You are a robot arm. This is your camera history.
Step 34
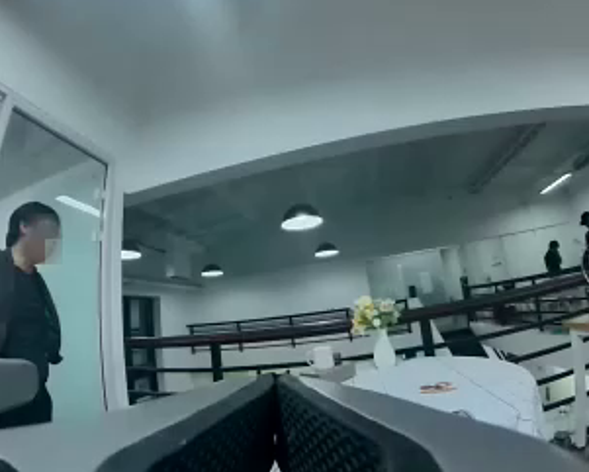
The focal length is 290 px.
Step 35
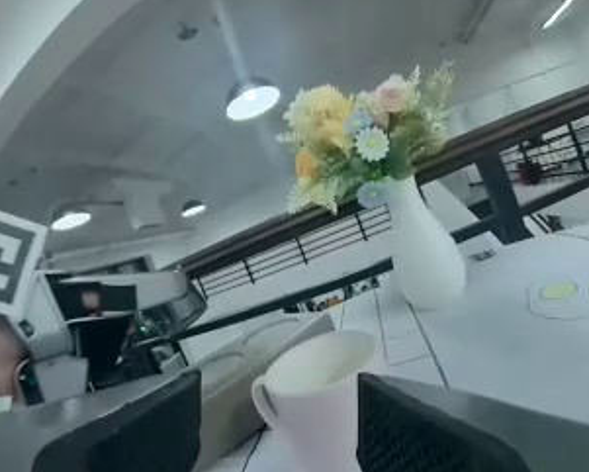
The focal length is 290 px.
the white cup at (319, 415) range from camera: 0.15 meters
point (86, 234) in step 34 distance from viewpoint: 1.85 meters
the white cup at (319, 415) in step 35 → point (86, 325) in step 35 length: 0.18 meters
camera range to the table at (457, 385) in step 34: 0.89 meters
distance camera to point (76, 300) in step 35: 0.18 meters
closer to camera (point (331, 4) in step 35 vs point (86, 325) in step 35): point (86, 325) in step 35
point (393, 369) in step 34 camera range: 1.27 meters
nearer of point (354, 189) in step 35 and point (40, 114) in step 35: point (354, 189) in step 35
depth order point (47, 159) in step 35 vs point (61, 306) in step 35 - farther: point (47, 159) in step 35
